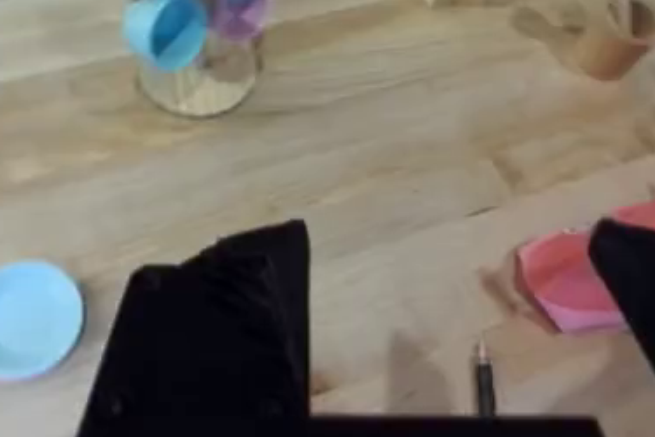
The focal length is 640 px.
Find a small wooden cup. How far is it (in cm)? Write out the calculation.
Location: (608, 51)
Edge pixels: (592, 16), (636, 60)
Span in pixels = √((636 − 592)² + (60 − 16)²) = 62 px
Actual span ≈ 5.7 cm
Depth = focal length × actual span ÷ span in pixels = 640 × 5.7 ÷ 62 = 58.8 cm
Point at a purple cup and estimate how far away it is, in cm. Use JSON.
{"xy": [238, 11], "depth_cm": 51.5}
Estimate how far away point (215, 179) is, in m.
0.519
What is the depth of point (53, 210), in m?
0.490
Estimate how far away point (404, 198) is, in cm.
53.5
